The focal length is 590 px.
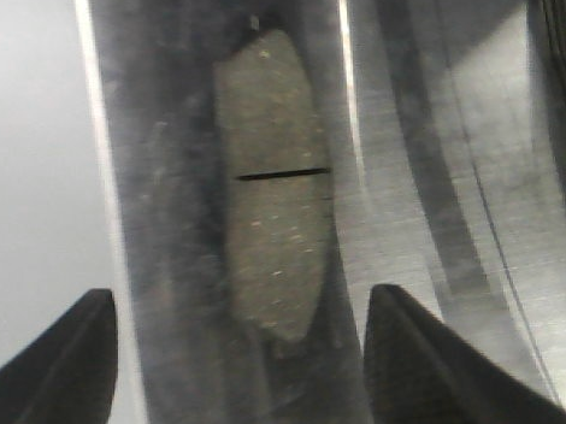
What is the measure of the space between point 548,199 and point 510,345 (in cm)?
5.3

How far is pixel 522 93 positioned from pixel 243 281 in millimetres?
118

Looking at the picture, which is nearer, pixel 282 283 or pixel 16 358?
pixel 16 358

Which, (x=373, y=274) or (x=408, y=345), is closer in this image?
(x=408, y=345)

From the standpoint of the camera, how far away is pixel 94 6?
203mm

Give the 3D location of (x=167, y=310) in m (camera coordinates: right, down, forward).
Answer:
(-0.040, 0.034, 0.208)

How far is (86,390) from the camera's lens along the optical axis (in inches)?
3.73

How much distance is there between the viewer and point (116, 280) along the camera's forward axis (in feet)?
0.683

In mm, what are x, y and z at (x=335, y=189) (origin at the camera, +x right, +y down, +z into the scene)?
(18, -8, 211)

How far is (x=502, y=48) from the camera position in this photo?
0.215m

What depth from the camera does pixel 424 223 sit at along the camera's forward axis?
0.215 m

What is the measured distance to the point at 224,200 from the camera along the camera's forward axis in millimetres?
203

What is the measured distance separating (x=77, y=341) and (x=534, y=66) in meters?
0.187

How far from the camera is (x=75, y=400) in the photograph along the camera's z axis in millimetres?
90

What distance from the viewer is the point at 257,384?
21.1cm

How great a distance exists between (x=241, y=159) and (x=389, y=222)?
0.057 m

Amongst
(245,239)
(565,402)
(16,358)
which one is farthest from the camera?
(565,402)

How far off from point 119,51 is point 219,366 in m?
0.116

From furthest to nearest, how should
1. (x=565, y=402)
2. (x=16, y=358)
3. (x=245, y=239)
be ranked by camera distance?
(x=565, y=402), (x=245, y=239), (x=16, y=358)

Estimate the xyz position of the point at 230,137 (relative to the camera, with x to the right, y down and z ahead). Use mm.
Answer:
(-18, -25, 202)

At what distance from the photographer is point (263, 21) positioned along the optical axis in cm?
20.5

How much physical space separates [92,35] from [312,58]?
3.07 inches
